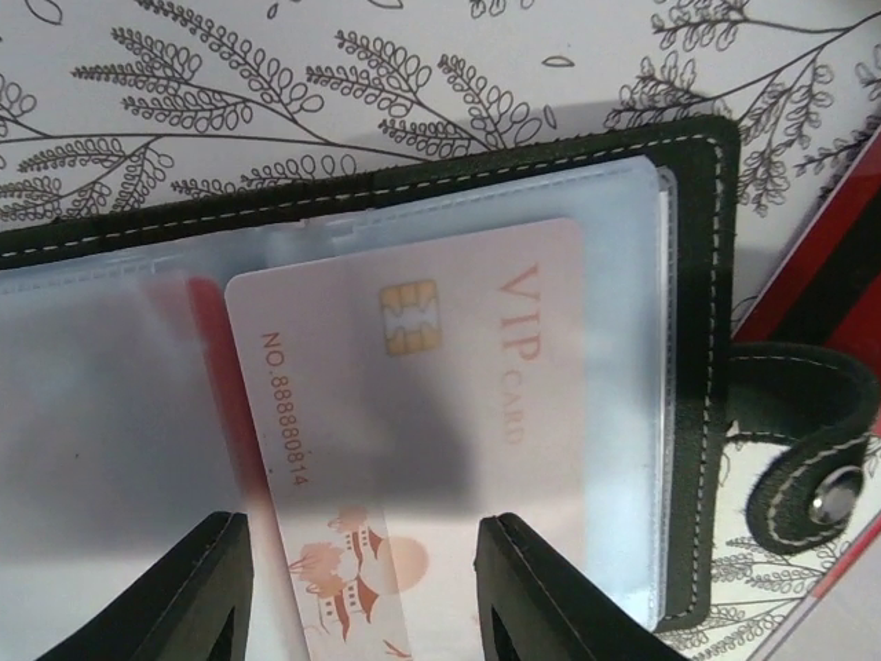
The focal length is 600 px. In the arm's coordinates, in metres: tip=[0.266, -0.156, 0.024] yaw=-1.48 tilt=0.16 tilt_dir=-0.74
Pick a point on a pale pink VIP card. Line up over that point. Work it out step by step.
Pale pink VIP card: pixel (412, 343)
Spot straight below the gripper: (362, 516)
Offset right in the picture: about 0.009 m
Offset up in the picture: about 0.031 m
Picture right, in the arm's axes = (cos(yaw), sin(yaw)) = (cos(-1.48), sin(-1.48)) = (0.091, -0.996)
Picture up, in the arm's axes = (-sin(yaw), cos(yaw)) = (0.996, 0.091)
Move = offset right * picture right + offset up * picture up = 0.009 * (0.091, -0.996) + 0.031 * (0.996, 0.091) = (0.032, -0.006) m
Target = tip + move = (0.266, -0.156) + (0.032, -0.006) = (0.298, -0.162) m
Distance to move = sqrt(0.032^2 + (-0.006)^2) = 0.033 m
Lined up before the move (within 0.02 m)? 0.033 >= 0.02, so no
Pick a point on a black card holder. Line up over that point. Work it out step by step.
Black card holder: pixel (687, 148)
Spot straight below the gripper: (362, 516)
Offset right in the picture: about 0.054 m
Offset up in the picture: about 0.059 m
Picture right, in the arm's axes = (cos(yaw), sin(yaw)) = (cos(-1.48), sin(-1.48)) = (0.091, -0.996)
Picture up, in the arm's axes = (-sin(yaw), cos(yaw)) = (0.996, 0.091)
Move = offset right * picture right + offset up * picture up = 0.054 * (0.091, -0.996) + 0.059 * (0.996, 0.091) = (0.064, -0.048) m
Target = tip + move = (0.266, -0.156) + (0.064, -0.048) = (0.330, -0.204) m
Distance to move = sqrt(0.064^2 + (-0.048)^2) = 0.080 m
Lined up before the move (within 0.02 m)? 0.080 >= 0.02, so no
